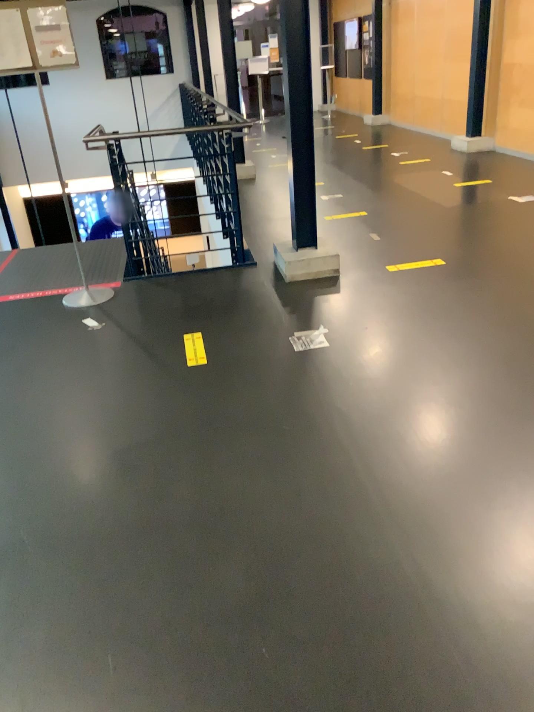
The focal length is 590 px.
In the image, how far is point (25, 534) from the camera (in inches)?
78.7

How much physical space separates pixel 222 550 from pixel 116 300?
2475 millimetres

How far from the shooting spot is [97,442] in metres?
2.45

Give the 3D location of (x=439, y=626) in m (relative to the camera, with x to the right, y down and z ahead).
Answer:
(0.46, 0.73, 1.55)

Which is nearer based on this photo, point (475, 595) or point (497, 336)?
point (475, 595)

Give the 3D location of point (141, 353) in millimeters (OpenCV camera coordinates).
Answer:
(-668, 27, 3176)

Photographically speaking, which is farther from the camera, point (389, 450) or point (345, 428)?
point (345, 428)

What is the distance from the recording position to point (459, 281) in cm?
377

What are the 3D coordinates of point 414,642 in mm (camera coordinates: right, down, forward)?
(382, 755, 1513)

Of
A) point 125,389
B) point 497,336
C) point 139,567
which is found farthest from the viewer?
point 497,336

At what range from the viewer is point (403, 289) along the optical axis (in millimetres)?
3729

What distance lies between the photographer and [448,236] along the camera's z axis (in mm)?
4617

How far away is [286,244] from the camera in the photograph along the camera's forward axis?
460cm

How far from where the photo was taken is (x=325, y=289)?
3838mm

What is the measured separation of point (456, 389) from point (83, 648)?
5.85 feet

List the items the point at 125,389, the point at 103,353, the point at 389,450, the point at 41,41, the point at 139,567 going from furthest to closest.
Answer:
the point at 41,41, the point at 103,353, the point at 125,389, the point at 389,450, the point at 139,567

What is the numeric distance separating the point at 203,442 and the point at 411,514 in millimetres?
883

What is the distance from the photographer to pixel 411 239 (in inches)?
184

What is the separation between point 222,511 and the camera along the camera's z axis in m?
2.02

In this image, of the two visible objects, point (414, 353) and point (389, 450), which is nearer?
point (389, 450)

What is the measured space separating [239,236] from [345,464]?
2.65 m

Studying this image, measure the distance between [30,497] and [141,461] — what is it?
418 millimetres

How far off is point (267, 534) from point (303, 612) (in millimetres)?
323
